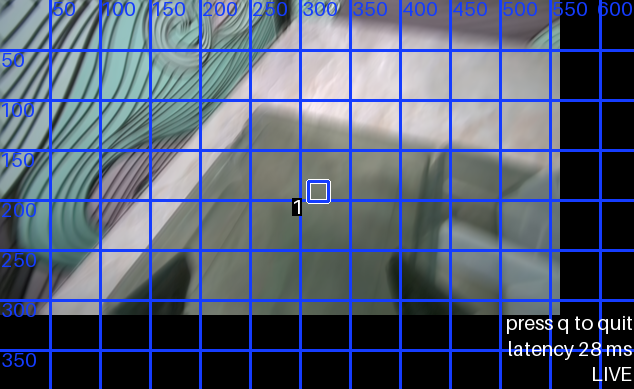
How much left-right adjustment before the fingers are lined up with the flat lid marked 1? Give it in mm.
right: 31 mm
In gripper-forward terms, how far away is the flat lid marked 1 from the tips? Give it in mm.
~108 mm
